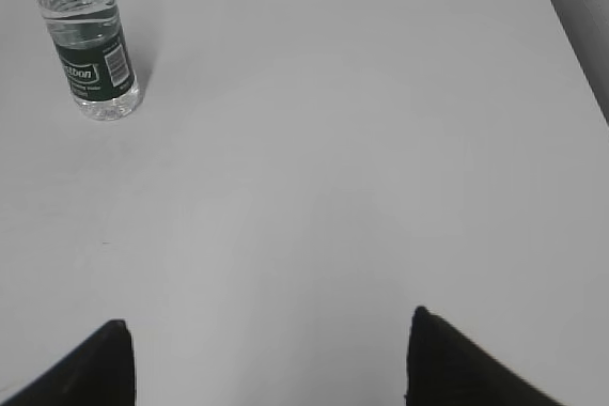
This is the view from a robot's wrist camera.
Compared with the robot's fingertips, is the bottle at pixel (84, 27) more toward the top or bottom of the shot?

Top

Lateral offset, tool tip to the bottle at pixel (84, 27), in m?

Left 0.138 m

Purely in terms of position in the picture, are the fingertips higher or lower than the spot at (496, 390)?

Higher

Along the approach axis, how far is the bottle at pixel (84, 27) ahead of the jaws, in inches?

13.7 in

